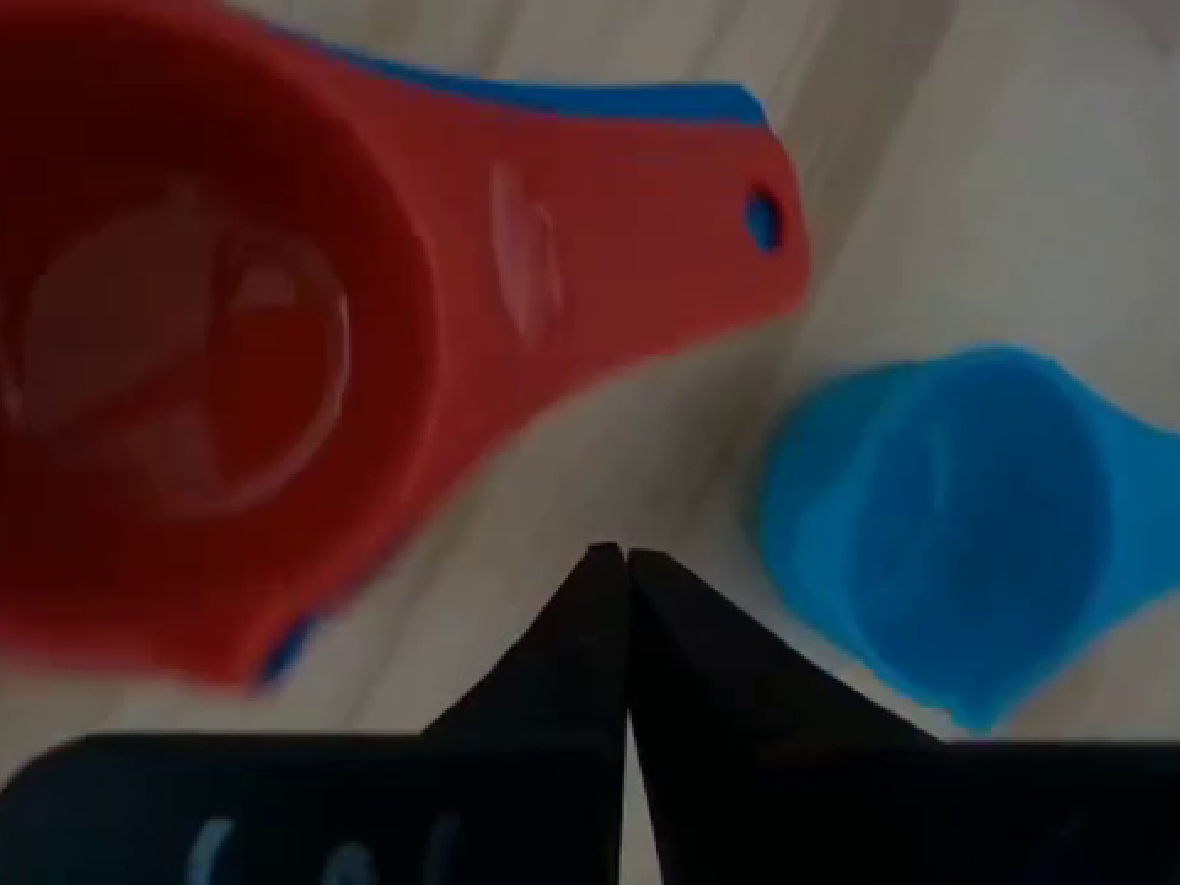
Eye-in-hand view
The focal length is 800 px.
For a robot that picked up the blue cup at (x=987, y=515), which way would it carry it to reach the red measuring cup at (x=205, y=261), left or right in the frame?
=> left
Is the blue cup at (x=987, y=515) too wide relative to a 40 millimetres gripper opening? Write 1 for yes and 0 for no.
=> 1
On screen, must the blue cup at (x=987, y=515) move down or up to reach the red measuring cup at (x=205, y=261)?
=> up
